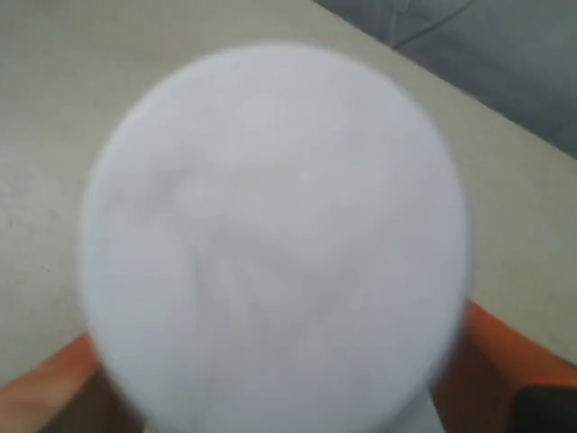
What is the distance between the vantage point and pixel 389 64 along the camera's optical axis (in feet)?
1.721

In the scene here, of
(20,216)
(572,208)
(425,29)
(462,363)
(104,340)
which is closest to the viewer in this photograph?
(104,340)

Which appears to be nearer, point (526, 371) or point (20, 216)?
point (526, 371)

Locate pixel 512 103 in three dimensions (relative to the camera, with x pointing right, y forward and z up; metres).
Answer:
(0.279, 0.555, 0.118)

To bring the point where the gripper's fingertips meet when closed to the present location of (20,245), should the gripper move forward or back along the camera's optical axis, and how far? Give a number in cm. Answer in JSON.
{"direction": "forward", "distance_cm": 26.0}

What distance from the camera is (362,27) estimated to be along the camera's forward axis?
606 millimetres

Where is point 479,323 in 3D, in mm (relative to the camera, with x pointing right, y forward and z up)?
(40, 92, -26)

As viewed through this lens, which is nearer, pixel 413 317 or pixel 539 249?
pixel 413 317

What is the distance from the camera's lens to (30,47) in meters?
0.472

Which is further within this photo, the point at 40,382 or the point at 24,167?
the point at 24,167

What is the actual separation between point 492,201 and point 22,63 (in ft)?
1.650

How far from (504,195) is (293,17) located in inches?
12.35

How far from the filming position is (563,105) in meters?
0.515

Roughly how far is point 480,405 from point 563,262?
423 millimetres

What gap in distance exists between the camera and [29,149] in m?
0.420

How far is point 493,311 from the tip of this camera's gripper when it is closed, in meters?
0.349

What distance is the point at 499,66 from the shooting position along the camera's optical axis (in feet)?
1.736

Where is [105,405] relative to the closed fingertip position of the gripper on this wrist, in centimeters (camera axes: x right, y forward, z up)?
(-3.6, -3.4, -0.6)

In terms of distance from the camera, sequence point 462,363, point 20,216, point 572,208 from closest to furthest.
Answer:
point 462,363 < point 20,216 < point 572,208

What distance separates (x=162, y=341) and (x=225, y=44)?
0.479m

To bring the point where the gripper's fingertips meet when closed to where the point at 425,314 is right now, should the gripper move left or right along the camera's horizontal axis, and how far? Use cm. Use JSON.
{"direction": "right", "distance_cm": 2.0}

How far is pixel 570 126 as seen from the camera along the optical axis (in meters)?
0.530

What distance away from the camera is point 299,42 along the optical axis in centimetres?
52.1

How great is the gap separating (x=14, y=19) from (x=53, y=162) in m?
0.192

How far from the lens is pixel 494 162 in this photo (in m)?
0.481

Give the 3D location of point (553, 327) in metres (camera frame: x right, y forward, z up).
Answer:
(0.241, 0.407, -0.117)

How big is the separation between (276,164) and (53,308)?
0.354 metres
